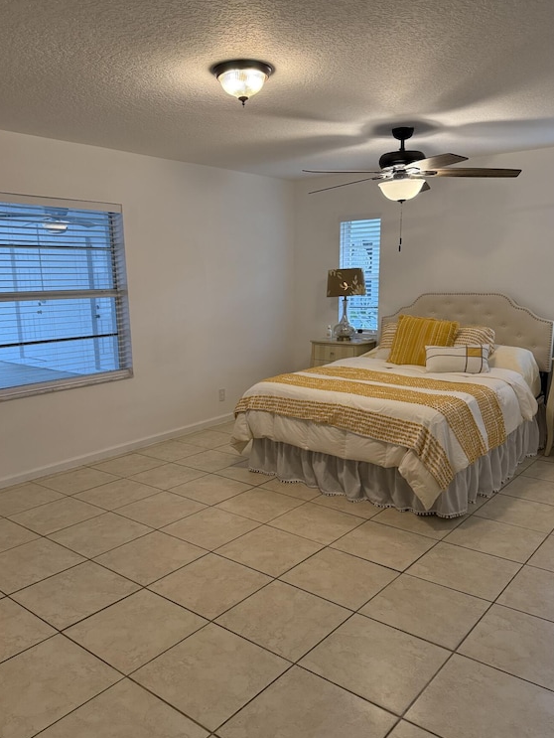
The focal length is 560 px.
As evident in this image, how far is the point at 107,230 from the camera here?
459 cm

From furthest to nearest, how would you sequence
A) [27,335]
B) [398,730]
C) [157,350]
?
[157,350] > [27,335] > [398,730]

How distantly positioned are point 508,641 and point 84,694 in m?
1.63

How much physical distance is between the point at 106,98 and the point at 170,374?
247 cm

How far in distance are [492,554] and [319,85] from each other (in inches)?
103

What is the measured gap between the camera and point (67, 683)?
2.02 metres

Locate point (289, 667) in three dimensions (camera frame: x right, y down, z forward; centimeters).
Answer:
(5, 112, 208)

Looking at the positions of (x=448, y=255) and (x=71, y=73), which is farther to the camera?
(x=448, y=255)

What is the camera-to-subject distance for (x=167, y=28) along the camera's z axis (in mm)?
2321

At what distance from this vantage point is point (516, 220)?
4.89 metres

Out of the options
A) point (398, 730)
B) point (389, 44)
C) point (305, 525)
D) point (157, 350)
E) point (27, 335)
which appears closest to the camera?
point (398, 730)

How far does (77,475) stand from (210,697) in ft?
8.67

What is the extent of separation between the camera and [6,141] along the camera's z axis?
382 centimetres

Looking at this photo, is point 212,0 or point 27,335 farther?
point 27,335

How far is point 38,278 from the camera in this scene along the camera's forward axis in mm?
4146

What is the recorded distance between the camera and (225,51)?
2.53 metres

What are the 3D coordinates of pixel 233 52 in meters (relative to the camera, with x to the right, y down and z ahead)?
(-0.19, -1.40, 2.55)

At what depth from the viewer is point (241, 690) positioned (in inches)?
77.5

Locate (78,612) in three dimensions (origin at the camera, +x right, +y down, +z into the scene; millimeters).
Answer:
(-876, 1076, 2456)

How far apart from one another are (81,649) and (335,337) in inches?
164

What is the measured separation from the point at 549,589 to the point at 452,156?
250 cm

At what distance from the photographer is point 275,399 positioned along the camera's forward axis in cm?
393
